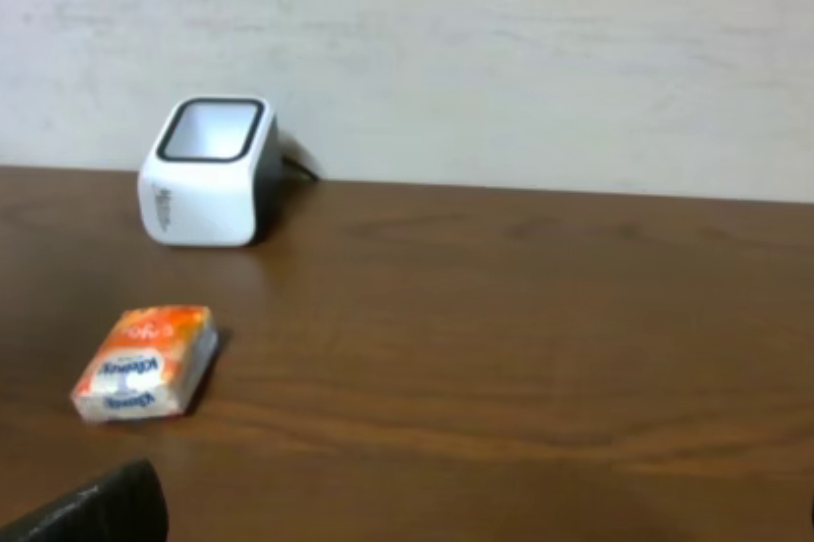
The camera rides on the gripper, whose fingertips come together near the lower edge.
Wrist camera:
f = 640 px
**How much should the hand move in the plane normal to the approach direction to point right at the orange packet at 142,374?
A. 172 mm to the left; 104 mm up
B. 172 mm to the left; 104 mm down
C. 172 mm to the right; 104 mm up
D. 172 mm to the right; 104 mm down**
B

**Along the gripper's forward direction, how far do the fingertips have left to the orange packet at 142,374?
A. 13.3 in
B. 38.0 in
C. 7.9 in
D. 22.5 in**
C

